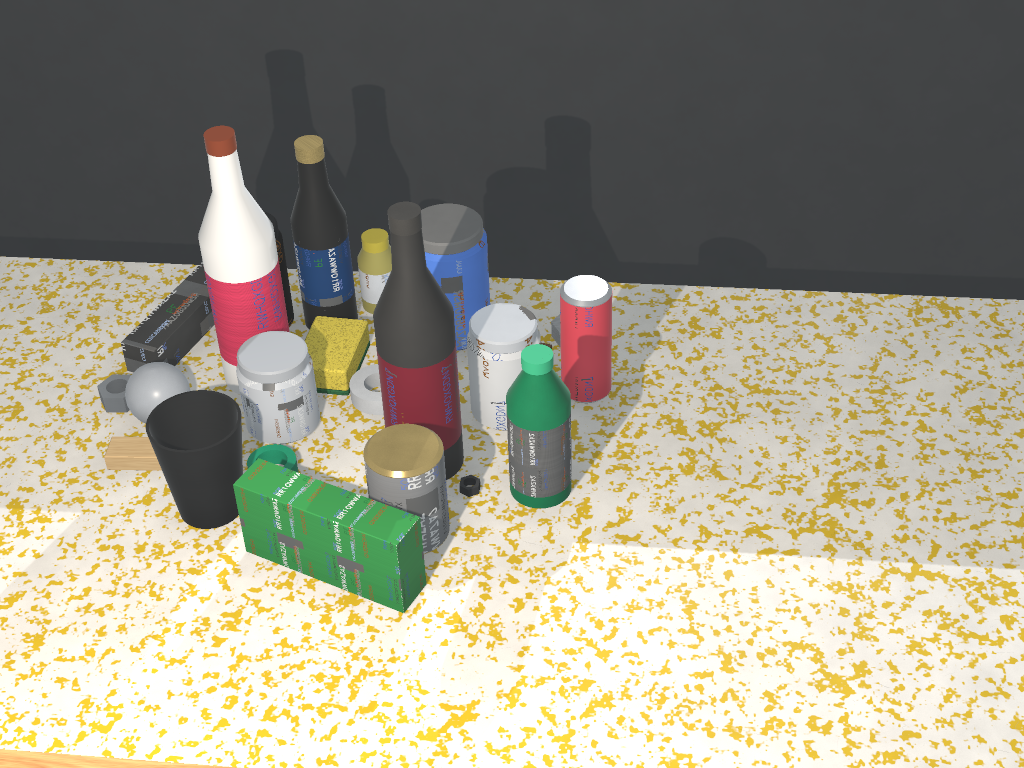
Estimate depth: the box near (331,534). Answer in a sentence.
The camera's distance to the box near (331,534) comes out to 4.7 ft.

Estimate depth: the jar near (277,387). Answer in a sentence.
The camera's distance to the jar near (277,387) comes out to 5.2 ft.

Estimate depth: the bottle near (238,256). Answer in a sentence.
The camera's distance to the bottle near (238,256) comes out to 5.2 ft.

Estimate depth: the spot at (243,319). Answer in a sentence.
The camera's distance to the spot at (243,319) comes out to 5.4 ft.

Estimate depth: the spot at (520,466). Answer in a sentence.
The camera's distance to the spot at (520,466) comes out to 5.0 ft.

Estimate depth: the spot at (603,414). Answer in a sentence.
The camera's distance to the spot at (603,414) comes out to 5.4 ft.

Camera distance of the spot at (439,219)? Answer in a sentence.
From the lens, the spot at (439,219) is about 5.6 ft away.

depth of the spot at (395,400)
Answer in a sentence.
The z-distance from the camera to the spot at (395,400) is 5.0 ft.

